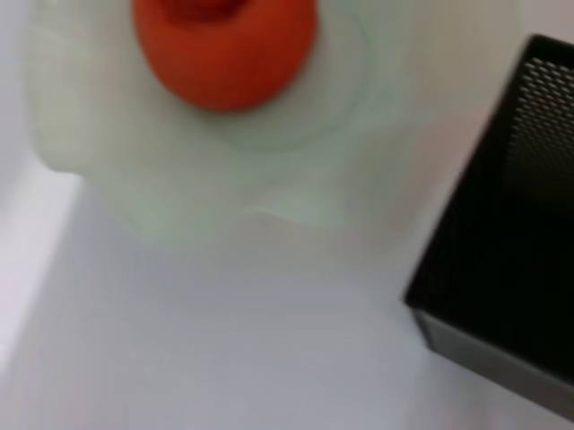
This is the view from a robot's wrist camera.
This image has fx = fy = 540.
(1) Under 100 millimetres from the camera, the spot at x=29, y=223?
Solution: no
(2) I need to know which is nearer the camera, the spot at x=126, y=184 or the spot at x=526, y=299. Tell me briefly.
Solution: Should be the spot at x=526, y=299.
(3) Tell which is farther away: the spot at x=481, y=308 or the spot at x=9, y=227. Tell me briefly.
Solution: Looks like the spot at x=9, y=227.
